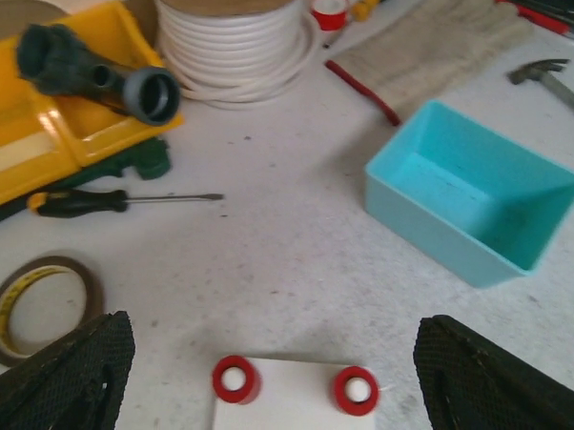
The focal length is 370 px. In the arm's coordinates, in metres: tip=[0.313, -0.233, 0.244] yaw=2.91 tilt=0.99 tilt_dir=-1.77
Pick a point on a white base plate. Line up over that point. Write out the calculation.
White base plate: pixel (293, 401)
Spot straight below the gripper: (293, 397)
Error right in the picture ≈ 0.000 m
Error up in the picture ≈ -0.003 m
Picture right, in the arm's axes = (cos(yaw), sin(yaw)) = (cos(2.91), sin(2.91)) = (-0.973, 0.230)
Picture up, in the arm's axes = (-sin(yaw), cos(yaw)) = (-0.230, -0.973)
Move = error right * picture right + error up * picture up = 0.000 * (-0.973, 0.230) + (-0.003) * (-0.230, -0.973) = (0.001, 0.003) m
Target = tip + move = (0.313, -0.233) + (0.001, 0.003) = (0.314, -0.230) m
Distance to move = sqrt(0.001^2 + 0.003^2) = 0.003 m
Already lined up (within 0.02 m)? 0.003 < 0.02, so yes
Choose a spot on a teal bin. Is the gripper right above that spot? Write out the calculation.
Teal bin: pixel (481, 203)
Spot straight below the gripper: (293, 397)
Error right in the picture ≈ 0.192 m
Error up in the picture ≈ 0.172 m
Picture right, in the arm's axes = (cos(yaw), sin(yaw)) = (cos(2.91), sin(2.91)) = (-0.973, 0.230)
Picture up, in the arm's axes = (-sin(yaw), cos(yaw)) = (-0.230, -0.973)
Move = error right * picture right + error up * picture up = 0.192 * (-0.973, 0.230) + 0.172 * (-0.230, -0.973) = (-0.226, -0.123) m
Target = tip + move = (0.313, -0.233) + (-0.226, -0.123) = (0.087, -0.356) m
Distance to move = sqrt((-0.226)^2 + (-0.123)^2) = 0.257 m
Lined up (within 0.02 m)? 0.257 >= 0.02, so no
